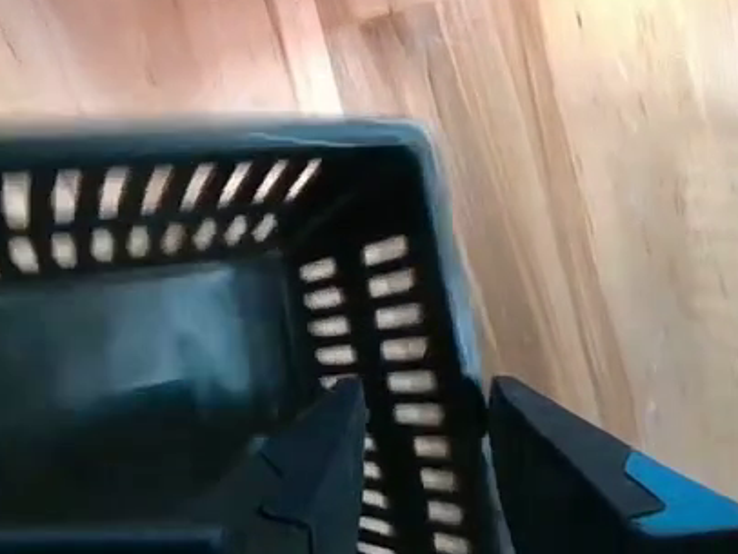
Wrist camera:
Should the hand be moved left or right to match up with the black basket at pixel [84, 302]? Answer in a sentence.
With the gripper as reference, the black basket at pixel [84, 302] sits to the left.
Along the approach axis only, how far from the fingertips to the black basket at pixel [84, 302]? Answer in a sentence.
The forward offset of the black basket at pixel [84, 302] from the gripper's fingertips along the approach axis is 43 mm.
